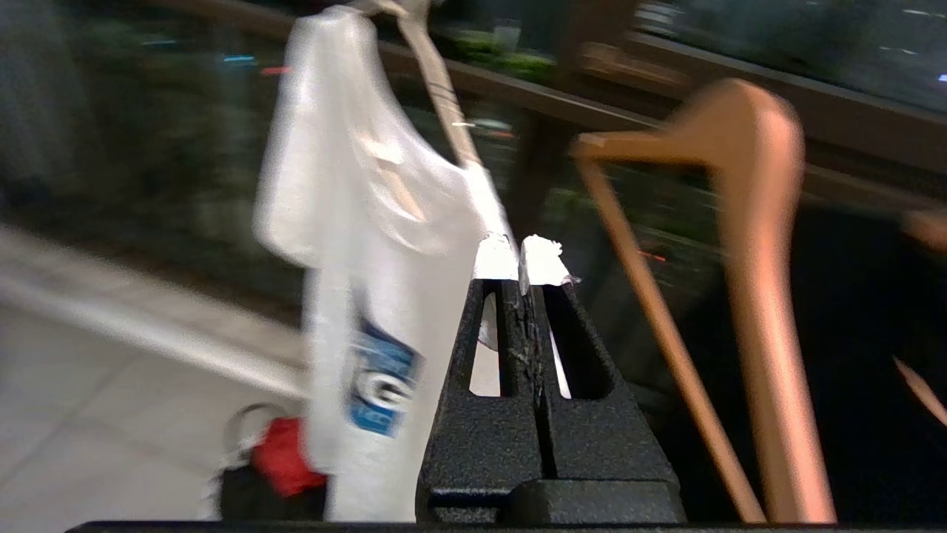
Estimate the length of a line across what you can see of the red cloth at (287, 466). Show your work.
Physical span: about 15.1 cm
Endpoints: (269, 426), (299, 492)
Span in the image = sqrt((299 - 269)^2 + (492 - 426)^2) = 72 px
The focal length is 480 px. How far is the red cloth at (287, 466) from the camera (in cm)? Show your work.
Distance from the camera = focal length * physical span / span in the image = 480 * 15.1 / 72 = 100.7 cm
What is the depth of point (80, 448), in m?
1.250
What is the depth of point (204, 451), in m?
1.294
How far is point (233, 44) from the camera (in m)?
0.935
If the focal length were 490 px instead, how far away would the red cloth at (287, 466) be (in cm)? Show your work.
Distance from the camera = focal length * physical span / span in the image = 490 * 15.1 / 72 = 102.8 cm
